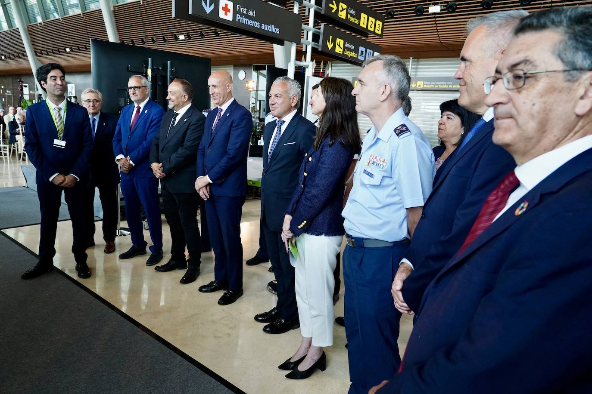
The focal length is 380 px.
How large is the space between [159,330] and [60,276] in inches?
57.8

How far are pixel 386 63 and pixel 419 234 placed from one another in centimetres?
82

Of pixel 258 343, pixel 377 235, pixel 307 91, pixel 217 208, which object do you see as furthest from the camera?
pixel 307 91

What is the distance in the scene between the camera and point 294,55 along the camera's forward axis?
4.63 meters

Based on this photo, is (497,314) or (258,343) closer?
(497,314)

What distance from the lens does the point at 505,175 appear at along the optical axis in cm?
100

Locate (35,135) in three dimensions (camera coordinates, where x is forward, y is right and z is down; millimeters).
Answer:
(3379, -2300, -545)

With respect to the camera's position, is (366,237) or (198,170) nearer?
(366,237)

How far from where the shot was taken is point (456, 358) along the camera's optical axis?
69cm

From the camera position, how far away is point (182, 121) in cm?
360

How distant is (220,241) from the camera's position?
3.35m

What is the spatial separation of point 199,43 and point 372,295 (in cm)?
1174

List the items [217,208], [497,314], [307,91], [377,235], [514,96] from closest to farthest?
[497,314], [514,96], [377,235], [217,208], [307,91]

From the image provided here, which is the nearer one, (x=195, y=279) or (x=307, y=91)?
(x=195, y=279)

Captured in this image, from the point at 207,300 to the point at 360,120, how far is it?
9584 millimetres

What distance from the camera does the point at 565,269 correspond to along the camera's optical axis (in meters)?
0.59

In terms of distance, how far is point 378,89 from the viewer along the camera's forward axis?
172 cm

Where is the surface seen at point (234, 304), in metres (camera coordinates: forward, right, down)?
(3.16, -0.51, 0.89)

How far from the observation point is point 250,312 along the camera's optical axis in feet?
9.95

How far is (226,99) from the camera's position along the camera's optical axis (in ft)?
10.6

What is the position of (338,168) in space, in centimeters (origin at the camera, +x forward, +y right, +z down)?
(206, 23, -15)

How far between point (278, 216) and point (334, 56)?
333 centimetres

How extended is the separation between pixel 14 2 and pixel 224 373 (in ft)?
57.7
